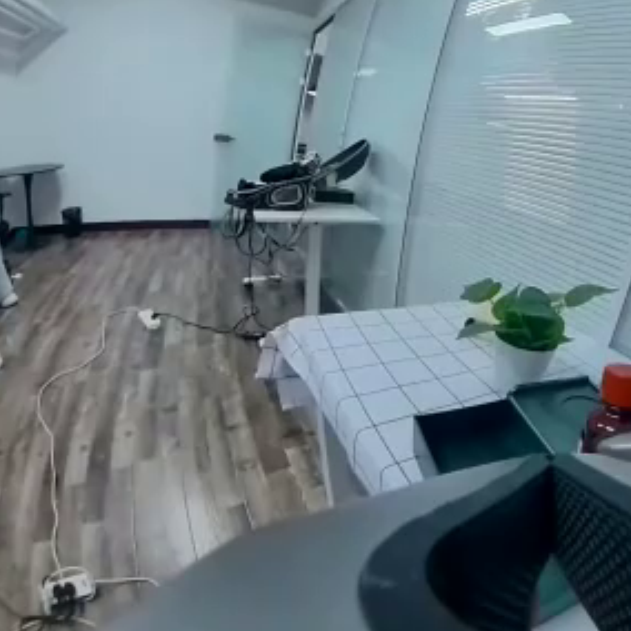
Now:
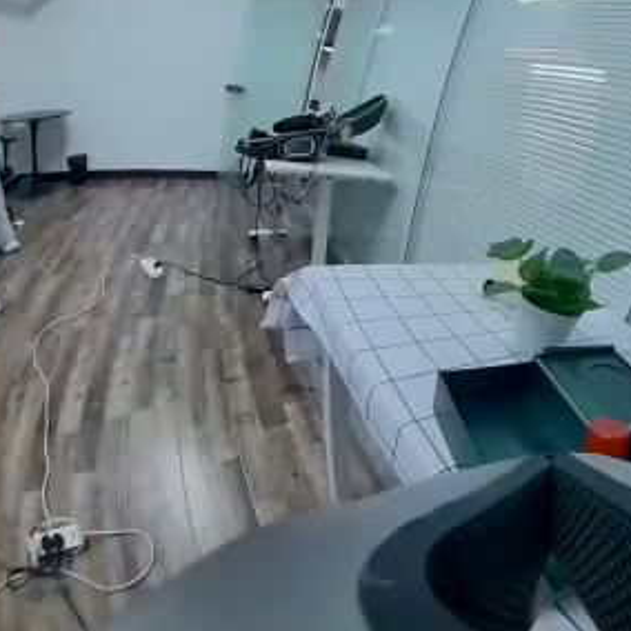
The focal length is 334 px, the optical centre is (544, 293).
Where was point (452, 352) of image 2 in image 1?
[432, 393]
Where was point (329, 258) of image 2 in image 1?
[323, 302]
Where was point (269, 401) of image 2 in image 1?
[270, 446]
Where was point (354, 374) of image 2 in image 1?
[340, 421]
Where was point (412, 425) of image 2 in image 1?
[393, 467]
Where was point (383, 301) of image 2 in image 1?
[367, 347]
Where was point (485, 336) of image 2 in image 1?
[466, 375]
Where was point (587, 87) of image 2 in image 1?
[563, 114]
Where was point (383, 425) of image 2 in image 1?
[368, 468]
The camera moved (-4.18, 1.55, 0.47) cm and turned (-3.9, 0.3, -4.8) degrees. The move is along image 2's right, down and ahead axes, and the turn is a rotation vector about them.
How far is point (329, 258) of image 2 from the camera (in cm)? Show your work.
In image 1: (323, 302)
Lens distortion: too large to triangulate
Depth ~ 228.2 cm
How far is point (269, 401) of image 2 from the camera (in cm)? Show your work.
In image 1: (270, 446)
Lens distortion: too large to triangulate
Depth ~ 103.5 cm
